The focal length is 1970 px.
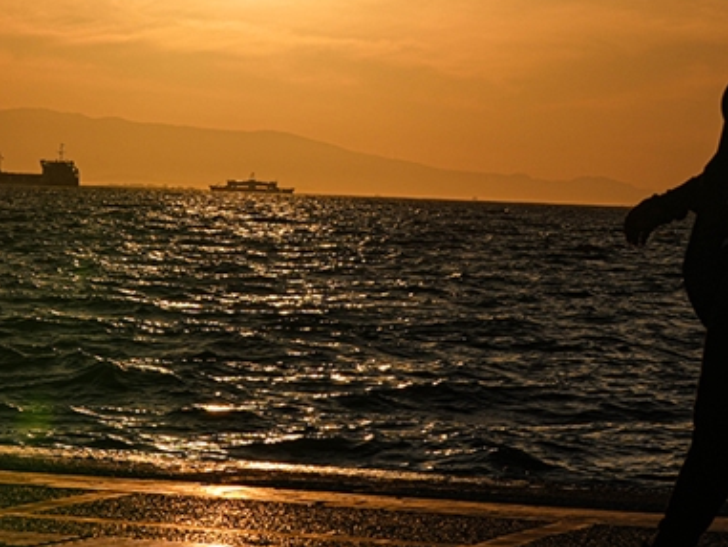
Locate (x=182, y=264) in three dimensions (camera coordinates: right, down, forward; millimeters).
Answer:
(-5843, -270, 63292)

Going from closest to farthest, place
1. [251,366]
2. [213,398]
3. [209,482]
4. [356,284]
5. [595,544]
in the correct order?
[595,544]
[209,482]
[213,398]
[251,366]
[356,284]

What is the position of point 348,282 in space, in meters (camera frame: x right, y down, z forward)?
(-0.45, 0.25, 57.36)

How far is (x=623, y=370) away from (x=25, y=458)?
2132cm

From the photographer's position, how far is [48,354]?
26996 mm

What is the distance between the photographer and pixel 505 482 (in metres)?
8.40

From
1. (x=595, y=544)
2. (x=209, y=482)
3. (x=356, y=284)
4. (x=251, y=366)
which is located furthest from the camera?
(x=356, y=284)

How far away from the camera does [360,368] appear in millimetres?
28625

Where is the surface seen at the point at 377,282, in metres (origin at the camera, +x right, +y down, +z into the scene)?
(0.39, 0.25, 58.59)

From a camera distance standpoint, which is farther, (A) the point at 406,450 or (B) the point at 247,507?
(A) the point at 406,450

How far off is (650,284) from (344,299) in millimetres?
19809

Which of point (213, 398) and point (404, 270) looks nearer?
point (213, 398)

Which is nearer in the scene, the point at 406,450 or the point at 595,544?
the point at 595,544

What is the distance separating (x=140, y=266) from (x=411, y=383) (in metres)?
34.8

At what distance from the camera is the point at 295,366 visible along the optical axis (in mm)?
28347

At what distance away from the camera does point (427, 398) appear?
79.4ft

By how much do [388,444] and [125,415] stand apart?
343 centimetres

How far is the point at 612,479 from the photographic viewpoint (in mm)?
17205

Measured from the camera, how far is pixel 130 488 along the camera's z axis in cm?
796

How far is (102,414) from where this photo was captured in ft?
70.0

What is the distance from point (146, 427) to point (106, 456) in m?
11.3

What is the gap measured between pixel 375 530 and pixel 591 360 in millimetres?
24230

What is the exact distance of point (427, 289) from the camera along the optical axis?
53.7 metres
